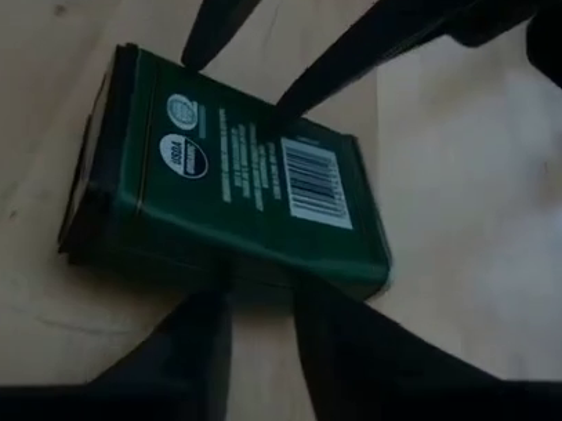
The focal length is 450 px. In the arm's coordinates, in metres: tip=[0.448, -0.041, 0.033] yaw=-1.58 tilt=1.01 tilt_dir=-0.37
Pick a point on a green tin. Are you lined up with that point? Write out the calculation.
Green tin: pixel (209, 189)
Going straight down, the gripper lands at: (263, 290)
Error right in the picture: about -0.019 m
Error up in the picture: about 0.019 m
Picture right, in the arm's axes = (cos(yaw), sin(yaw)) = (cos(-1.58), sin(-1.58)) = (-0.009, -1.000)
Picture up, in the arm's axes = (-sin(yaw), cos(yaw)) = (1.000, -0.009)
Move = error right * picture right + error up * picture up = -0.019 * (-0.009, -1.000) + 0.019 * (1.000, -0.009) = (0.019, 0.019) m
New position = tip + move = (0.448, -0.041) + (0.019, 0.019) = (0.467, -0.022) m
Distance to move = sqrt(0.019^2 + 0.019^2) = 0.027 m
Lined up (within 0.02 m)? 0.027 >= 0.02, so no
